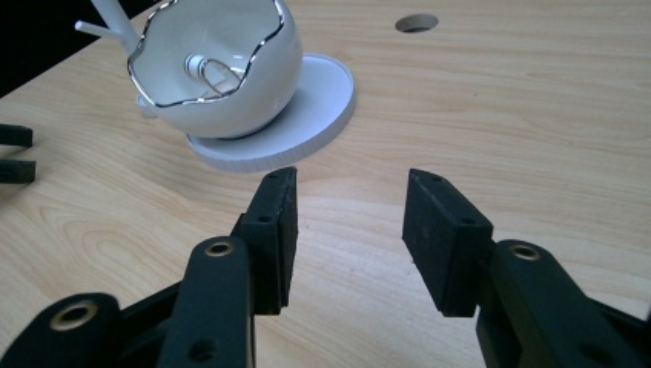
The front-to-back separation from the spot at pixel (335, 111) back to the spot at pixel (79, 132) is 0.094 m.
Measured point to point, the spot at pixel (105, 69) and the white bowl located at (223, 69) are 0.381 m apart.
Relative to the camera, the white bowl located at (223, 69) sits at a depth of 0.223 m.
